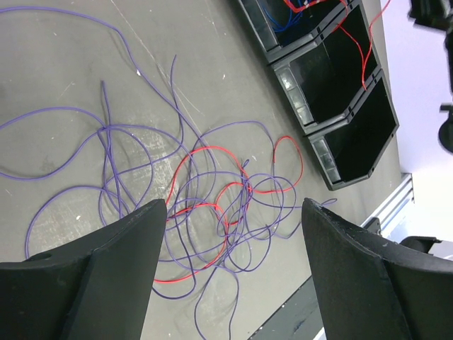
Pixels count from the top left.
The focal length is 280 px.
Which way, and how far, should the hand shift sideways to be centered on the black bin seen at <348, 148>?
Answer:
right by 221 mm
